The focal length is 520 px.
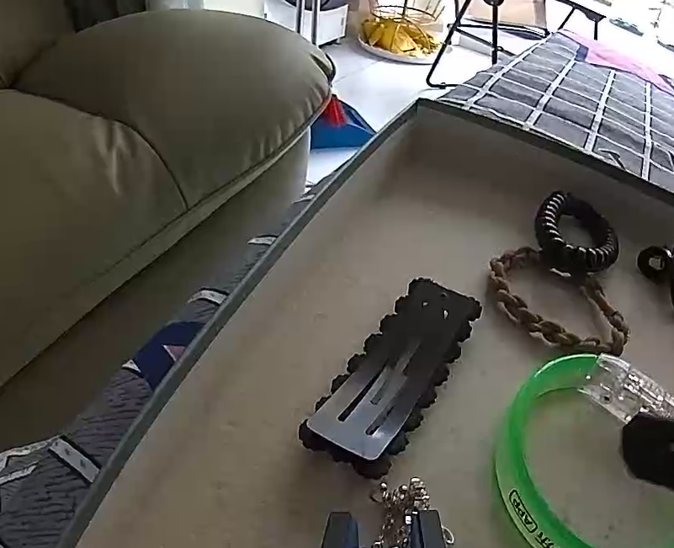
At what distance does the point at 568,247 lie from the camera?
0.197 meters

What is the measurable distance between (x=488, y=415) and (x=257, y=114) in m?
0.406

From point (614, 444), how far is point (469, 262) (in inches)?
3.55

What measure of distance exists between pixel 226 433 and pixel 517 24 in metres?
1.811

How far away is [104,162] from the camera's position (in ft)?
1.374

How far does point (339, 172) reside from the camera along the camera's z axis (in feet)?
0.642

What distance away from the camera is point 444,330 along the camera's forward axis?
17.0 cm

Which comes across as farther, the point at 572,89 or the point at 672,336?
the point at 572,89

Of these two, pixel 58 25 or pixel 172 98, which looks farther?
pixel 58 25

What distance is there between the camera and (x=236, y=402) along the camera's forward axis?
0.146 metres

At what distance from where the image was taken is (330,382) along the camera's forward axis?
0.157 meters

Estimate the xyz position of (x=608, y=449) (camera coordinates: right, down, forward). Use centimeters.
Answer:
(8.8, 5.4, 14.5)

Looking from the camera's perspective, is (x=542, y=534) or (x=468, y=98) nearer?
(x=542, y=534)

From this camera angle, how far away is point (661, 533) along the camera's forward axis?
12.3 cm

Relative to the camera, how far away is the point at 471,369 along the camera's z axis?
0.165 meters

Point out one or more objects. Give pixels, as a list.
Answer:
- small chain (402,505)

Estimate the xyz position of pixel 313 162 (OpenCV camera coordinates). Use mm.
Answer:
(-61, -280, 1277)

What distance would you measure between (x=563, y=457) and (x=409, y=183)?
142mm
